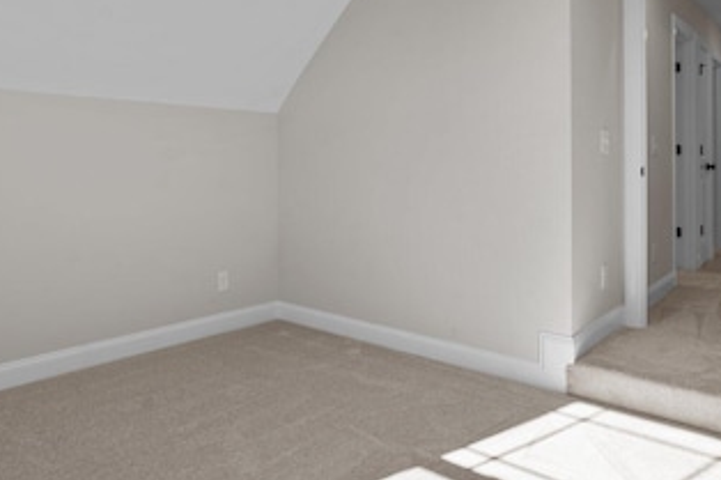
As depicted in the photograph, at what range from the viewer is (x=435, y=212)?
373 cm

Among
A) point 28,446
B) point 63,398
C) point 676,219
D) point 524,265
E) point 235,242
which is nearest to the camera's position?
point 28,446

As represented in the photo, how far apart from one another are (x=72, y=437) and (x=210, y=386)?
787mm

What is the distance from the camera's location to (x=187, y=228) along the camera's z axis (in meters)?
3.83

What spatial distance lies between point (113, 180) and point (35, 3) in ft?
3.63

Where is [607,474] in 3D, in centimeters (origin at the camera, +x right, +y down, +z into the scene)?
(84, 81, 259)

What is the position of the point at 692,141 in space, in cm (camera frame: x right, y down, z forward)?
(278, -91, 603)

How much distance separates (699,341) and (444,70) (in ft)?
6.49

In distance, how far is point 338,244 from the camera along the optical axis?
4.18 m

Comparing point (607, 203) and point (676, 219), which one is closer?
point (607, 203)

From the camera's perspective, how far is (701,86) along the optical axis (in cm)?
639

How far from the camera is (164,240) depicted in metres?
3.70

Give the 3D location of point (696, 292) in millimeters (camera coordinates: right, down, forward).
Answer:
(2362, 333, 5220)

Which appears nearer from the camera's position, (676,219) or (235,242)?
(235,242)

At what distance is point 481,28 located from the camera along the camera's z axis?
135 inches

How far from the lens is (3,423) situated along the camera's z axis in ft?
8.49

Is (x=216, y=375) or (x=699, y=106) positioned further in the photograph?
(x=699, y=106)

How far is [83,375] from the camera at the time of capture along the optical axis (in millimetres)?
3211

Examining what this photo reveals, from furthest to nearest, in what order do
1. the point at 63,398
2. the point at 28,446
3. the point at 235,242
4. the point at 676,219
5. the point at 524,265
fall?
the point at 676,219 > the point at 235,242 > the point at 524,265 > the point at 63,398 > the point at 28,446

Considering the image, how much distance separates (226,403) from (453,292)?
1417 millimetres

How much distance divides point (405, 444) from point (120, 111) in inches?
88.8

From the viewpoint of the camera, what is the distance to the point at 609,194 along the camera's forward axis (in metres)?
3.84

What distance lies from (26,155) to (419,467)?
7.56 ft
